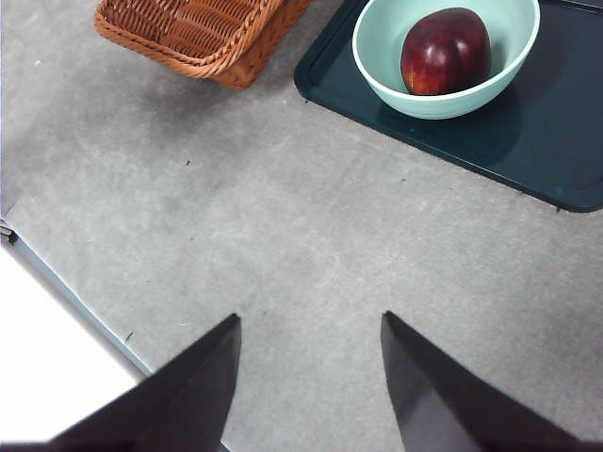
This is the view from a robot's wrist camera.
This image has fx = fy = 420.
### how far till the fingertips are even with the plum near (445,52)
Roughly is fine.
0.20 meters.

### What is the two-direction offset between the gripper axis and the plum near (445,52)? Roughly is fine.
Right 0.09 meters / up 0.08 meters.

